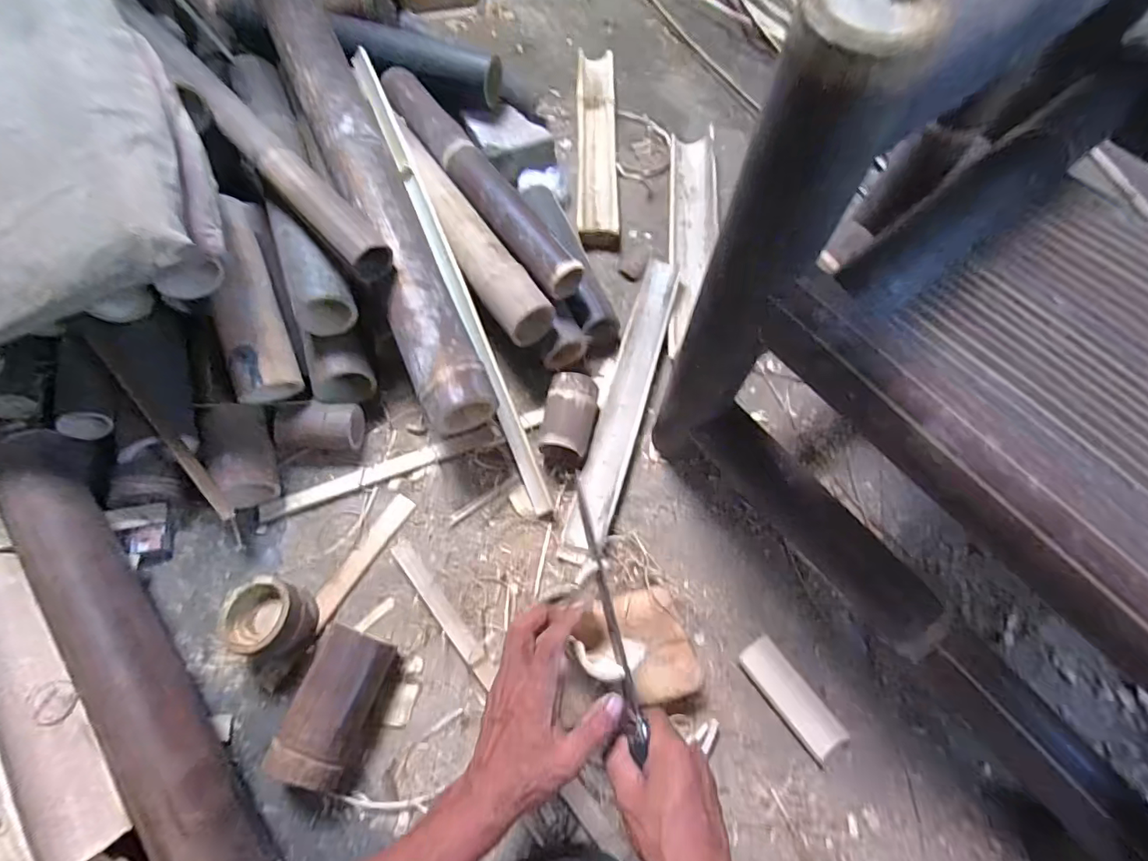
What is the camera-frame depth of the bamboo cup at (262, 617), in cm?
56.2
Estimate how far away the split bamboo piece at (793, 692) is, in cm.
57.6
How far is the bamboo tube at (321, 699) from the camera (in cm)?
53.6
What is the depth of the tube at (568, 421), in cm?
67.3
